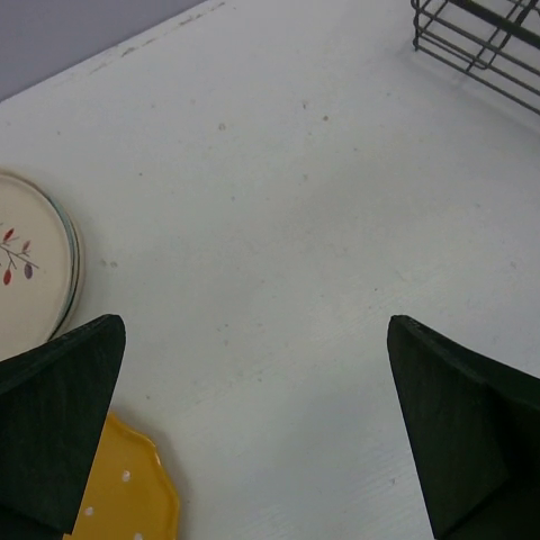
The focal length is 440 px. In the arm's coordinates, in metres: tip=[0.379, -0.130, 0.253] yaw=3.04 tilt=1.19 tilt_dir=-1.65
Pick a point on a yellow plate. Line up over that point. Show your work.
Yellow plate: pixel (131, 503)
Going straight down, the gripper lands at: (282, 380)
Error right in the picture ≈ -0.126 m
Error up in the picture ≈ -0.100 m
Picture right, in the arm's axes = (cos(yaw), sin(yaw)) = (cos(3.04), sin(3.04)) = (-0.995, 0.101)
Picture up, in the arm's axes = (-sin(yaw), cos(yaw)) = (-0.101, -0.995)
Move = error right × picture right + error up × picture up = -0.126 × (-0.995, 0.101) + (-0.100) × (-0.101, -0.995) = (0.135, 0.087) m
New position = tip + move = (0.379, -0.130) + (0.135, 0.087) = (0.514, -0.043) m
Distance to move = √(0.135² + 0.087²) = 0.161 m
Lined up before moving (within 0.02 m)? 0.161 ≥ 0.02, so no
